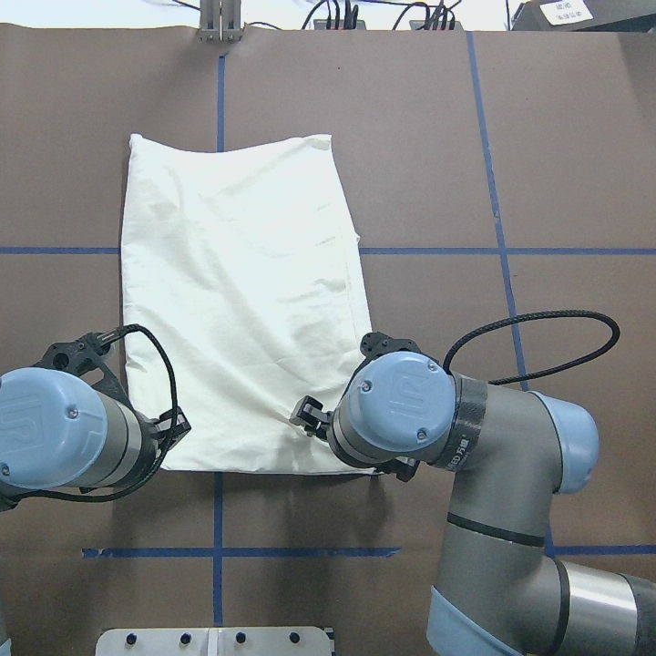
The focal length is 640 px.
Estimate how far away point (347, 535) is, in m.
0.766
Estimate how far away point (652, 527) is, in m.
0.776
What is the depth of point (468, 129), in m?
0.979
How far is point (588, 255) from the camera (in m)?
0.900
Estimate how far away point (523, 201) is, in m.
0.934
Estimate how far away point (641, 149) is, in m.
0.973
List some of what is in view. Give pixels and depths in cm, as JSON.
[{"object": "black cables on back desk", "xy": [336, 11], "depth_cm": 113.8}]
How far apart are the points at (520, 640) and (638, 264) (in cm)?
63.5
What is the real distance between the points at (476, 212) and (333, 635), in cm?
60.7
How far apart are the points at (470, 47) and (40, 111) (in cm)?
69.3
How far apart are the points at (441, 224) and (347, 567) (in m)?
0.493
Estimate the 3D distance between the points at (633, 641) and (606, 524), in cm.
34.7
